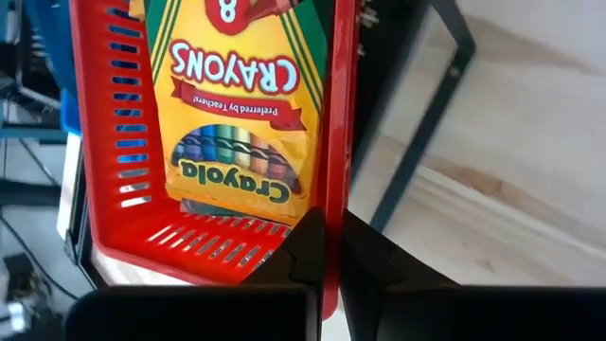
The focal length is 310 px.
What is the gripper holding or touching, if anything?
The rim of the red basket
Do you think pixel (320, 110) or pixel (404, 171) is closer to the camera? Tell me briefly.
Pixel (320, 110) sits closer.
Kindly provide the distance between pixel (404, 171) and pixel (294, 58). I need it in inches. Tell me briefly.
Roughly 7.4 inches.
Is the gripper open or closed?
It looks mostly closed, with its fingers close together around the basket's rim.
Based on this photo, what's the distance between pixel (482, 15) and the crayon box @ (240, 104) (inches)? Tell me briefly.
I get 8.5 inches.
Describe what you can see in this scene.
A red plastic basket with slotted sides holds a yellow and green box of Crayola crayons, which appears upside down. Black gripper fingers are at the bottom of the view, by the basket's rim. A pale wood-like surface is on the right, and there are cables and dark items on the left.
